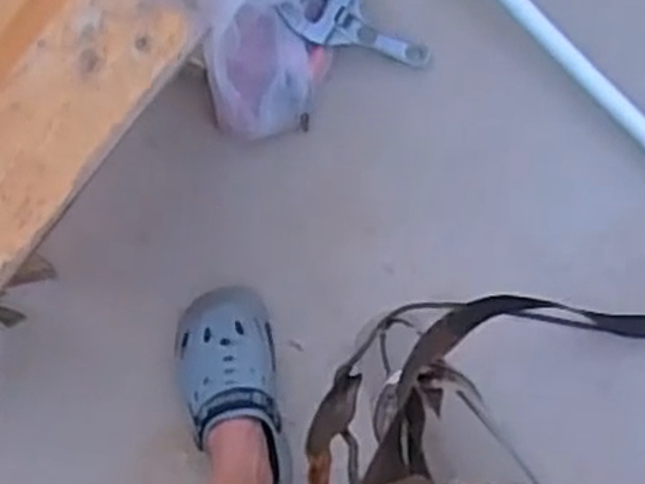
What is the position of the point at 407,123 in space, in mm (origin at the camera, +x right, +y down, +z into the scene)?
(95, -133, 1106)

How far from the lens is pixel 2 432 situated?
1.092 meters

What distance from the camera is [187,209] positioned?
3.574ft

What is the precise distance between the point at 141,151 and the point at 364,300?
0.300 m

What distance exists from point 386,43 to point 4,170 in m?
0.446

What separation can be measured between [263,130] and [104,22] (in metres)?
0.268

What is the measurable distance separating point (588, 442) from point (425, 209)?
325 mm

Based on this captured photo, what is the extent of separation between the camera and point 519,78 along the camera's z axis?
107.9 cm

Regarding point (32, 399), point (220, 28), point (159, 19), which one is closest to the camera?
point (159, 19)

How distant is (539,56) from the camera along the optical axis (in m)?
1.069

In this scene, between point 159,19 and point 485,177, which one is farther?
point 485,177

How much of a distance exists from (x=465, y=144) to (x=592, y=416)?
0.344m

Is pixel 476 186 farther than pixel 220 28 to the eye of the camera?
Yes

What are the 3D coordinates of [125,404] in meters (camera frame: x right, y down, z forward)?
(-0.224, 0.183, 1.112)

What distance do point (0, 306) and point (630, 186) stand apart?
696 mm

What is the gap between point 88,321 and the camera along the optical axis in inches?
42.99

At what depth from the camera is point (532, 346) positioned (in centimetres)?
112.7

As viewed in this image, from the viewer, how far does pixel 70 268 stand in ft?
3.537

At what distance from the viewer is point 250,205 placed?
43.63 inches

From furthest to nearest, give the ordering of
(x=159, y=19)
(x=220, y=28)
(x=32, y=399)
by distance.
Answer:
(x=32, y=399) > (x=220, y=28) > (x=159, y=19)

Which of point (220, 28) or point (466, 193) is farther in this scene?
point (466, 193)

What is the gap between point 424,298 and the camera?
44.24 inches

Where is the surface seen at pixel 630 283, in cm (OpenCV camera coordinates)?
(34.6, 4.7, 111.8)
